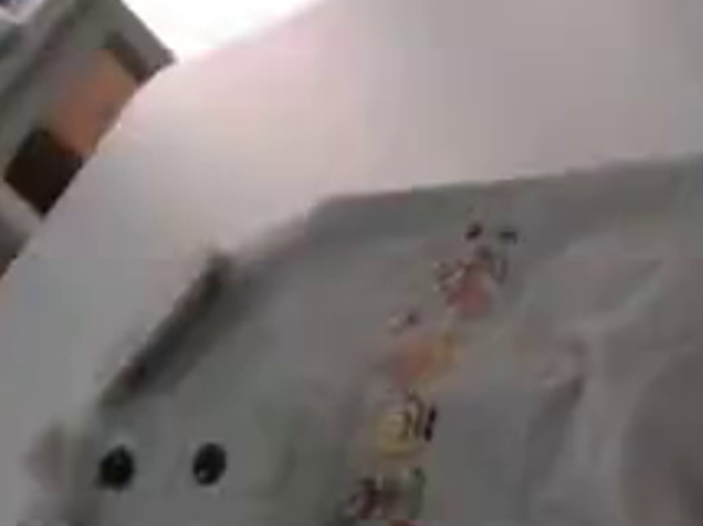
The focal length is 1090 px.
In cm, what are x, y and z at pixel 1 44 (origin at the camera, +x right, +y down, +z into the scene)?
(-32.4, -20.5, 120.3)

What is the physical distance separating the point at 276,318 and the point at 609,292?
146 millimetres

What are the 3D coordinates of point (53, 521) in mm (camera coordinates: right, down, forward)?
(-101, 91, 407)

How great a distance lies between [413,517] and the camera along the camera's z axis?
28.2 cm

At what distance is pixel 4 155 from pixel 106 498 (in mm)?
870

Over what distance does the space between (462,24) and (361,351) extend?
23.1cm

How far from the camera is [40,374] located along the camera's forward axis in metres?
0.567

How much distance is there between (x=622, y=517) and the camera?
229mm

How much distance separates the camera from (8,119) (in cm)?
120.8

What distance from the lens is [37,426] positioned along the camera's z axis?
0.528m

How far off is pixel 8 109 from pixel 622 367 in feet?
3.420

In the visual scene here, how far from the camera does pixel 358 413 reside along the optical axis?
330 millimetres

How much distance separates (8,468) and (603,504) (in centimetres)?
35.0

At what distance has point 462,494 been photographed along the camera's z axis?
0.899ft

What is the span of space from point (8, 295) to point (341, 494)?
407 millimetres

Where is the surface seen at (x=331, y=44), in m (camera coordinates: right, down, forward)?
(-0.006, -0.115, 0.619)

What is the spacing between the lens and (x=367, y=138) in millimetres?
508

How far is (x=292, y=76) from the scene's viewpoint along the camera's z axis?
0.624 meters
